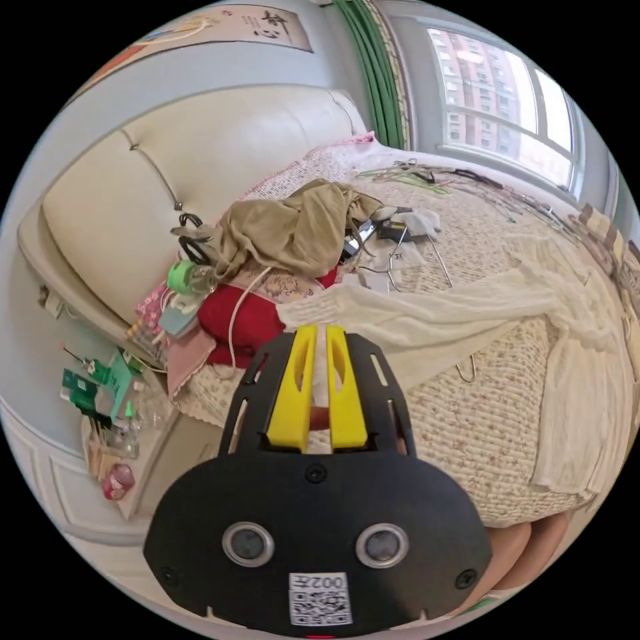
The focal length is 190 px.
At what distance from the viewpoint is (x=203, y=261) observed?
294 millimetres

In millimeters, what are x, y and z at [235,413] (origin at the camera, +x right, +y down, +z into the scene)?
(-36, 36, 68)

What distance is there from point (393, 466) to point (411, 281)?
346 mm

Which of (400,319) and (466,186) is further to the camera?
(466,186)

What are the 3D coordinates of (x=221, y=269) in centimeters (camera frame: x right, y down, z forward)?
(-17.0, -9.4, 28.0)

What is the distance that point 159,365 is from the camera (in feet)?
1.366

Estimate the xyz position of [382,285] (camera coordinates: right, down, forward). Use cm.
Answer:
(10.2, -6.8, 31.2)

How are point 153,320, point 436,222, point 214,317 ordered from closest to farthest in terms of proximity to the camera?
point 214,317 → point 153,320 → point 436,222

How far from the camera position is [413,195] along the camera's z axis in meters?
0.564

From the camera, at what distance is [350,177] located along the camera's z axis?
2.367 ft

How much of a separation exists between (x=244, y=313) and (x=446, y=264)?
1.347 feet

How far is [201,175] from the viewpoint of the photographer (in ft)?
1.232

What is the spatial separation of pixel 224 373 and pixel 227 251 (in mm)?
228

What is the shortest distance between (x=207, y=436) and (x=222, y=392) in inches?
13.95

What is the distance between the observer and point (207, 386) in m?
0.306

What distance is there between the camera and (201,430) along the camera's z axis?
0.459 metres

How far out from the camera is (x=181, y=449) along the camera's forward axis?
408 mm

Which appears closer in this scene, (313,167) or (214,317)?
(214,317)

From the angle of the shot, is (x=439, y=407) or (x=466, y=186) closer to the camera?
(x=439, y=407)

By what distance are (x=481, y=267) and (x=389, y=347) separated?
0.313m

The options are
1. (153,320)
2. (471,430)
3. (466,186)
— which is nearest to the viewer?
(471,430)

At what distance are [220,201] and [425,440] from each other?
0.727m

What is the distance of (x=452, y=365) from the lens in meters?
0.241
